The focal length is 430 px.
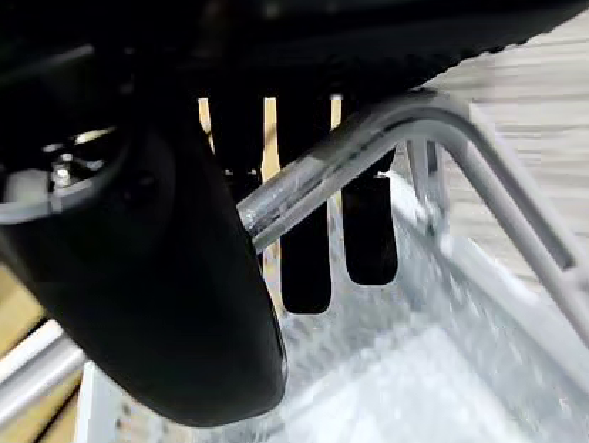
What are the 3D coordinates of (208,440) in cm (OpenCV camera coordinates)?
(-7.6, 19.1, 36.8)

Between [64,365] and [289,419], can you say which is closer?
[64,365]

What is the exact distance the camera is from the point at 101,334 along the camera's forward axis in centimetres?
6.3

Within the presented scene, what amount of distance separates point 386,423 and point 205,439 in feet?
0.515

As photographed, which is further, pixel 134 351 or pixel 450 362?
pixel 450 362

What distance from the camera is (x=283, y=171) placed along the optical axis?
0.105 m

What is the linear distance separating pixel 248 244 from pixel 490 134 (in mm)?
72

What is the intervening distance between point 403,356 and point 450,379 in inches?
1.73

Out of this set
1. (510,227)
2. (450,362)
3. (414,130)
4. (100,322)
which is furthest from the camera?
(450,362)

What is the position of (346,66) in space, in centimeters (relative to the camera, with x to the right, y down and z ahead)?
(0.8, -2.5, 7.0)

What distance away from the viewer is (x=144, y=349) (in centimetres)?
6.7

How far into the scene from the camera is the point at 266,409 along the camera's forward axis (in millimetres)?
95

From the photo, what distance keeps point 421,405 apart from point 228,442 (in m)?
0.173

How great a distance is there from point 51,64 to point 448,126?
3.38 inches

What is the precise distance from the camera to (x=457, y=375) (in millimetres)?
377

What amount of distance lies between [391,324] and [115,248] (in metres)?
0.405

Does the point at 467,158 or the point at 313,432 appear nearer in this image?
the point at 467,158

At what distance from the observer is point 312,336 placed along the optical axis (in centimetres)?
44.1

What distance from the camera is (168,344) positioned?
2.66 inches

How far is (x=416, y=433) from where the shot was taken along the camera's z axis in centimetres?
36.0

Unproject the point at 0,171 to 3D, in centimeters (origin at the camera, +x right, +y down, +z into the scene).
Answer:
(-3.8, -0.6, 5.3)

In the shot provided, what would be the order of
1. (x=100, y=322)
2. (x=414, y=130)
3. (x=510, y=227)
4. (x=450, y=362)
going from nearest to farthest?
(x=100, y=322) → (x=414, y=130) → (x=510, y=227) → (x=450, y=362)

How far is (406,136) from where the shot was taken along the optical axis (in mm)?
105
